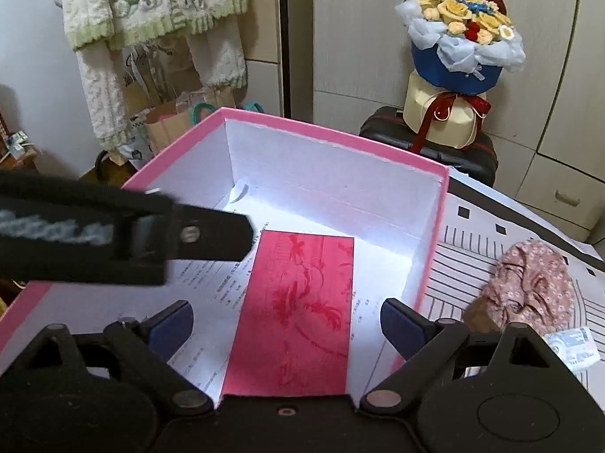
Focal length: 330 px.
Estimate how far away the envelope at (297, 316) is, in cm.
27.3
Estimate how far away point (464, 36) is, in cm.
44.7
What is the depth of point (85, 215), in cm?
6.7
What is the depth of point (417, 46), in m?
0.509
